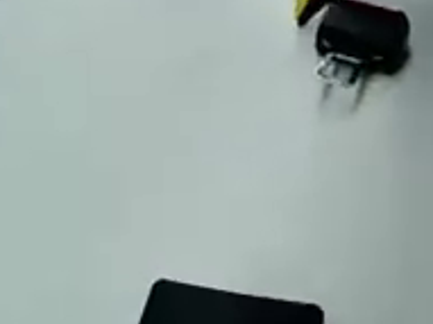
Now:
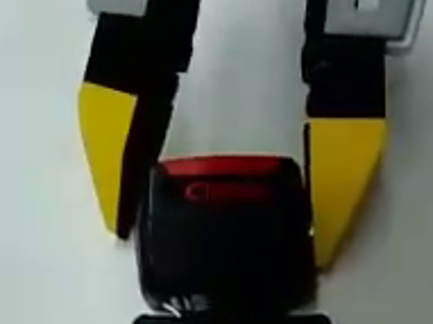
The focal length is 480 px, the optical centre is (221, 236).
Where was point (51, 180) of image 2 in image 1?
[160, 173]
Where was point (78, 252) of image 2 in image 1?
[167, 235]
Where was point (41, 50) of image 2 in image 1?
[179, 69]
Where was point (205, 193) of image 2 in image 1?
moved
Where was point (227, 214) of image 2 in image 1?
moved
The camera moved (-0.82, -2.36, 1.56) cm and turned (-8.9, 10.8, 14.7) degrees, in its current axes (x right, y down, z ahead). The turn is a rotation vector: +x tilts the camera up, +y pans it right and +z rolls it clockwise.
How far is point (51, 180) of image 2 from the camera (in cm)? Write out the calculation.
Match in image 1: (160, 173)
Lens distortion: too large to triangulate
Depth ≈ 17.3 cm
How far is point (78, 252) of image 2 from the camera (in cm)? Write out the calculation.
Match in image 1: (167, 235)
Lens distortion: too large to triangulate
Depth ≈ 15.7 cm
